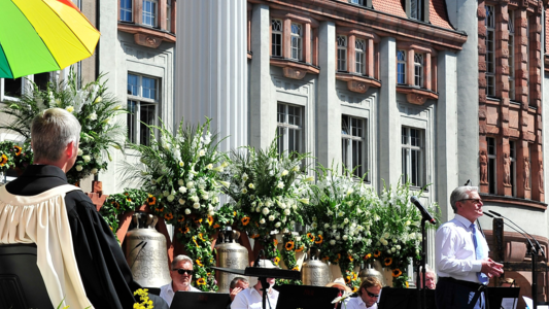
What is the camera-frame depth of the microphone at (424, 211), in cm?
1030.5
